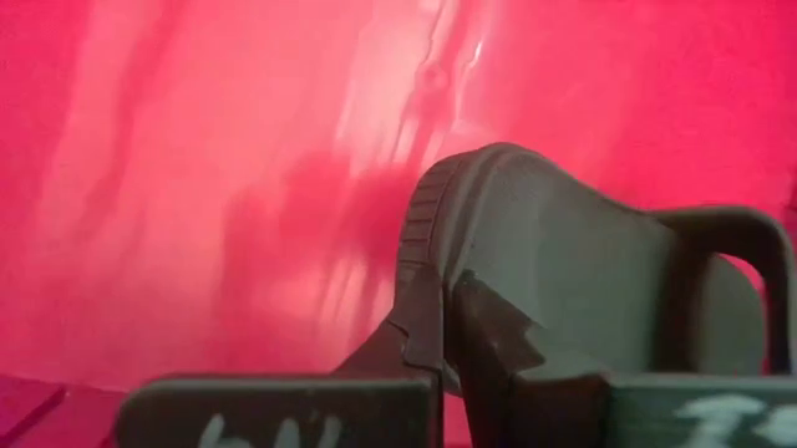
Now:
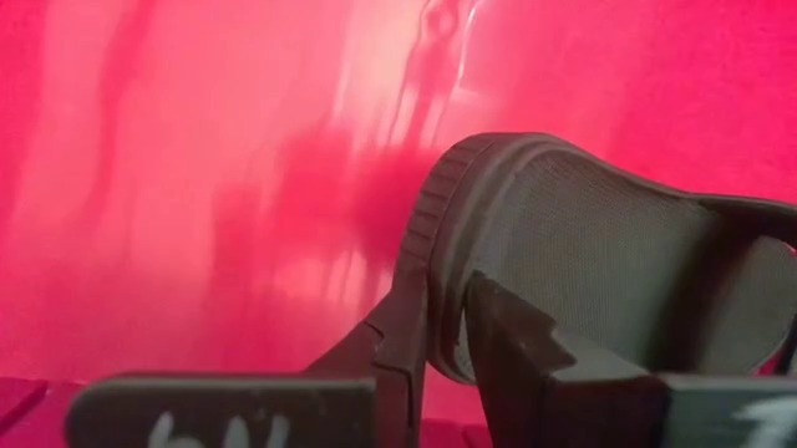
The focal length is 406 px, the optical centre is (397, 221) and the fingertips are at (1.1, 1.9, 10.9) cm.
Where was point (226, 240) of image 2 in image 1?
[233, 252]
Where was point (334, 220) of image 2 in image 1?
[333, 235]
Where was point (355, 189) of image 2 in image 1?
[354, 207]
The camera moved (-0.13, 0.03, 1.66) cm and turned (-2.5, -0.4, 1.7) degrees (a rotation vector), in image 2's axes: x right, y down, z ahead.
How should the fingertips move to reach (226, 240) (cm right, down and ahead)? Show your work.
In image 1: (233, 252)
Lens distortion: small
With the camera's turn undone = (233, 252) rotated by (2.5, 0.4, -1.7) degrees = (237, 239)
Disparity in x = 237 - 226 = 11 px
Pixels from centre = 237 - 397 = -160 px
Depth = (focal length * move right - pixels from centre * move ahead) / disparity = (406 * (-0.13) - (-160) * 1.66) / 11 = (-52.78 - (-265.6)) / 11 = 212.82 / 11 = 19.3 cm
Right of the camera = (x - centre x) * depth / focal length = (226 - 397) * 19.3 / 406 = -8.1 cm
Down from the camera = (y - centre y) * depth / focal length = (240 - 221) * 19.3 / 406 = 0.9 cm
From the fingertips = (right, down, depth) - fingertips = (-8.1, 0.9, 19.3) - (1.1, 1.9, 10.9) = (-9.2, -1.0, 8.4) cm
Between the fingers? no
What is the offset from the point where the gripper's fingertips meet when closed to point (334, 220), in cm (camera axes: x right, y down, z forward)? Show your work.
In image 1: (333, 235)
Lens distortion: small
With the camera's turn undone = (333, 235) rotated by (2.5, 0.4, -1.7) degrees = (336, 219)
Disparity in x = 336 - 334 = 2 px, too small to triangulate
Depth by eye: about 19.7 cm
Right of the camera = (x - centre x) * depth / focal length = (334 - 397) * 19.7 / 406 = -3.1 cm
Down from the camera = (y - centre y) * depth / focal length = (220 - 221) * 19.7 / 406 = 0.0 cm
From the fingertips = (right, down, depth) - fingertips = (-3.1, 0.0, 19.7) - (1.1, 1.9, 10.9) = (-4.2, -1.9, 8.8) cm
Between the fingers? no
